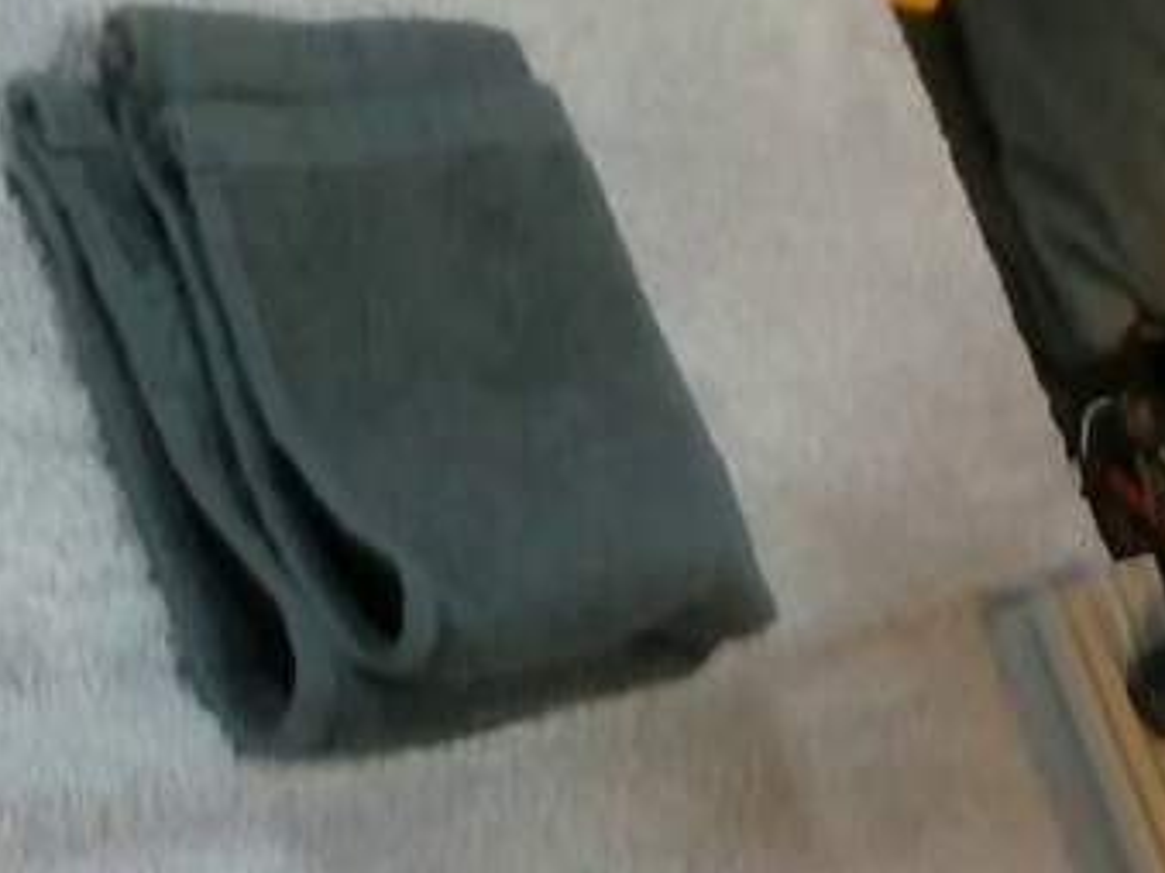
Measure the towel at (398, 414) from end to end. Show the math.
Actual span ≈ 15.1 cm
Edge pixels: (255, 19), (508, 717)
Span in the image = √((508 - 255)² + (717 - 19)²) = 742 px
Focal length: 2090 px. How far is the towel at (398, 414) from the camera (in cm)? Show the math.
Distance from the camera = focal length × actual span / span in the image = 2090 × 15.1 / 742 = 42.5 cm
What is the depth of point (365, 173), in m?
0.434
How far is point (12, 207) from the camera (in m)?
0.382
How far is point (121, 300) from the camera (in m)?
0.384
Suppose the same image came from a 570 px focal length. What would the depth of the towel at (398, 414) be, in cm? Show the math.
Distance from the camera = focal length × actual span / span in the image = 570 × 15.1 / 742 = 11.6 cm
